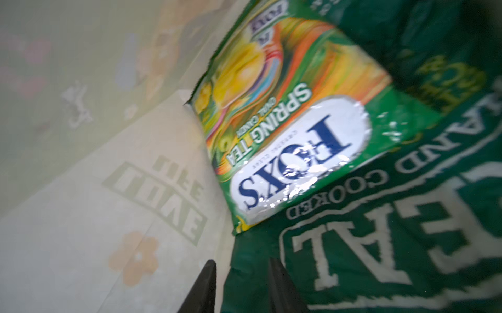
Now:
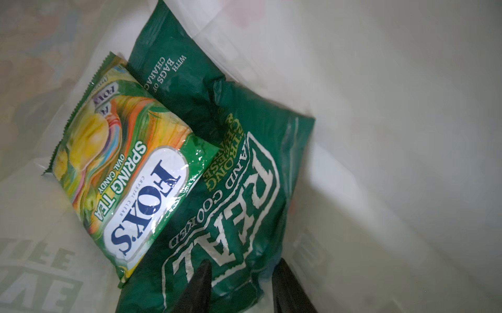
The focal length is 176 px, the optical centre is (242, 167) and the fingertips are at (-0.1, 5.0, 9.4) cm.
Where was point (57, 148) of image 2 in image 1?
[201, 80]
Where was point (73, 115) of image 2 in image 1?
[222, 45]
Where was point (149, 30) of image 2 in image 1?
out of view
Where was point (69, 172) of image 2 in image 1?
[210, 107]
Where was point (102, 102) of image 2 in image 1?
[263, 27]
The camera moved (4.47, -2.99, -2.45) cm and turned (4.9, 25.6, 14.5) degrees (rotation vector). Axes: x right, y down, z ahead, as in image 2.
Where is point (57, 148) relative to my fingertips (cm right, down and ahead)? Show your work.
Match in image 1: (201, 80)
Lens distortion: small, but non-square pixels can throw off triangulation
Estimated depth ≈ 15.8 cm
Right of the camera = (x − centre x) × depth ÷ focal length = (57 − 242) × 15.8 ÷ 176 = -16.6 cm
Down from the camera = (y − centre y) × depth ÷ focal length = (148 − 167) × 15.8 ÷ 176 = -1.7 cm
From the fingertips = (right, down, depth) − fingertips = (-16.6, -1.7, 15.8) − (-0.1, 5.0, 9.4) = (-16.5, -6.7, 6.4) cm
Between the fingers? no
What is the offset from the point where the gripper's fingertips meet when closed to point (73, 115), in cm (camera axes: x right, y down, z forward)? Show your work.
Match in image 1: (222, 45)
Lens distortion: small
Without the rotation = (222, 45) rotated by (-4.9, -25.6, -14.5) degrees = (101, 64)
Parallax in y = 64 − 115 = -51 px
Pixels from centre = 64 − 167 = -103 px
Depth = (focal length × move down − pixels from centre × move ahead) ÷ parallax = (176 × (-2.99) − (-103) × (-2.45)) ÷ (-51) = (-526.24 − 252.35) ÷ (-51) = -778.59 ÷ (-51) = 15.3 cm
Right of the camera ≈ -14.7 cm
Down from the camera ≈ -4.3 cm
From the fingertips = (right, down, depth) − fingertips = (-14.7, -4.3, 15.3) − (-0.1, 5.0, 9.4) = (-14.6, -9.3, 5.9) cm
Between the fingers? no
